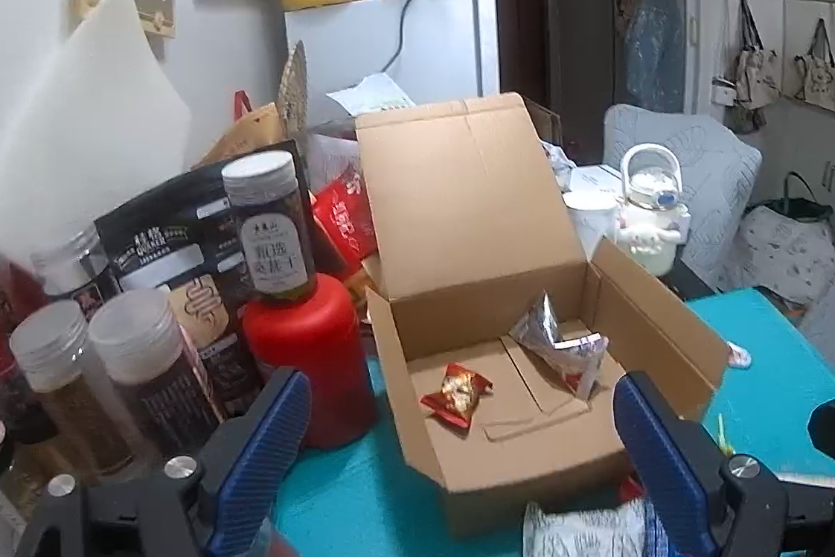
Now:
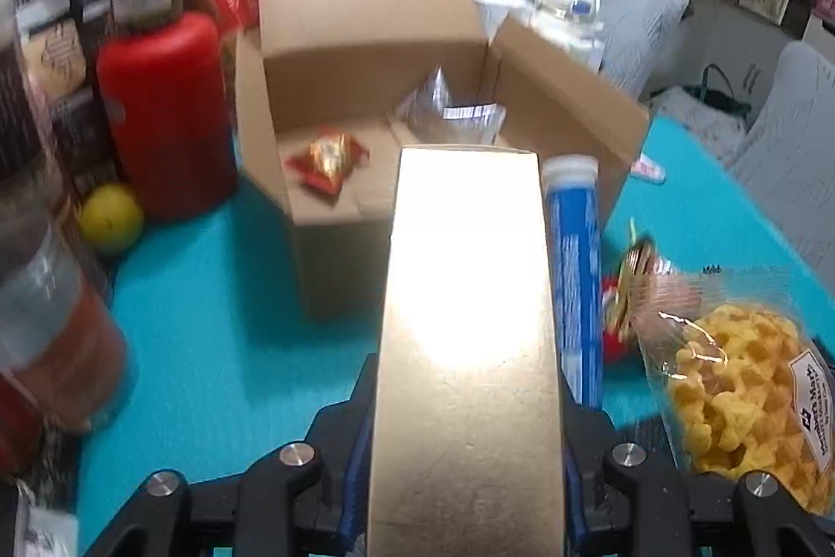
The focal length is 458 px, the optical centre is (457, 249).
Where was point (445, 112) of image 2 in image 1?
[555, 343]
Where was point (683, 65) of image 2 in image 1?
[764, 178]
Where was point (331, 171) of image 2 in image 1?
[462, 408]
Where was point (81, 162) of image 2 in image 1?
[231, 391]
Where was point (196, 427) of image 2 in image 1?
out of view
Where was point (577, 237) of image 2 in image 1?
hidden
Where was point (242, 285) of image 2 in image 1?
[394, 511]
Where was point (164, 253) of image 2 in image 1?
[319, 478]
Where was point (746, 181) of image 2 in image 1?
[830, 320]
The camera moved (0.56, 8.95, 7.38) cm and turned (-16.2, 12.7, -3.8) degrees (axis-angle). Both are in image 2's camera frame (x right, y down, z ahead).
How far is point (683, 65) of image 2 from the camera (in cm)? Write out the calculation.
Match in image 1: (764, 178)
Lens distortion: too large to triangulate
Estimated depth ≈ 202.4 cm
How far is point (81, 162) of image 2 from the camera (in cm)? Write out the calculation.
Match in image 1: (231, 391)
Lens distortion: too large to triangulate
Estimated depth ≈ 28.8 cm
